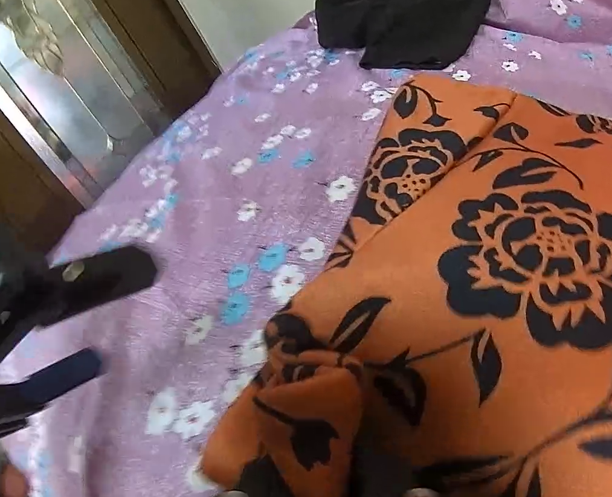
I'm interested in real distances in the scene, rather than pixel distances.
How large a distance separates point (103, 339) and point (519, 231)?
0.886ft

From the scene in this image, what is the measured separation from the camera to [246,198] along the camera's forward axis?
0.302 metres

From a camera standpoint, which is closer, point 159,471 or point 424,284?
point 424,284

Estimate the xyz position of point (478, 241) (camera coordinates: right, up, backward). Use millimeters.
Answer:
(58, 4, -117)

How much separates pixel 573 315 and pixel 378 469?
0.073 m

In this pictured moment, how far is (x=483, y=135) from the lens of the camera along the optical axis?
159 mm

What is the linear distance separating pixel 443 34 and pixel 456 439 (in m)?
0.477

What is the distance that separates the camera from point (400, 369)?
0.336 ft

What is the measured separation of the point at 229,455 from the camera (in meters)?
0.114

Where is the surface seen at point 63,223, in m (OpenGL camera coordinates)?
(-0.586, 0.091, -0.768)

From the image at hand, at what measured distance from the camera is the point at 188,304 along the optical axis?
23.1 cm

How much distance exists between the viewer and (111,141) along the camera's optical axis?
854 millimetres

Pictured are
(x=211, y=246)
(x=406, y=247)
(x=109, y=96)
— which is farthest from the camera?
(x=109, y=96)

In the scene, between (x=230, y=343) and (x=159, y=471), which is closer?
(x=159, y=471)

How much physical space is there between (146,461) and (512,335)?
178 millimetres

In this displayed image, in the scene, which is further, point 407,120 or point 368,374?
point 407,120

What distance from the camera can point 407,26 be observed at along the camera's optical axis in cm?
41.2

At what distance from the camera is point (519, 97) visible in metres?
0.174

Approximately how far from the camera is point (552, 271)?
0.100m

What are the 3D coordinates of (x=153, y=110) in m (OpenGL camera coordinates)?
(-0.421, 0.404, -0.935)

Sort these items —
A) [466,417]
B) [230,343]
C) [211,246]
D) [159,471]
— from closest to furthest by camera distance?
[466,417] → [159,471] → [230,343] → [211,246]

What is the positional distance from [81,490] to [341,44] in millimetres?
598

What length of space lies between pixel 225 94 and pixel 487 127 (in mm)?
519
